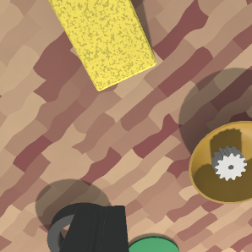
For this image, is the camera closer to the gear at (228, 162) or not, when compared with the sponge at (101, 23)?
No

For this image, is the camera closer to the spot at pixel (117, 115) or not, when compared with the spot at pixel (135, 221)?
Yes

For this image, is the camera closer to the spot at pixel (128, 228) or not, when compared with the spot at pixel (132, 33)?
No

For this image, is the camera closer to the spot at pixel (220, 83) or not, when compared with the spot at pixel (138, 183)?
Yes

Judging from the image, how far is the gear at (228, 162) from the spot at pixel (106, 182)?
6.4 inches

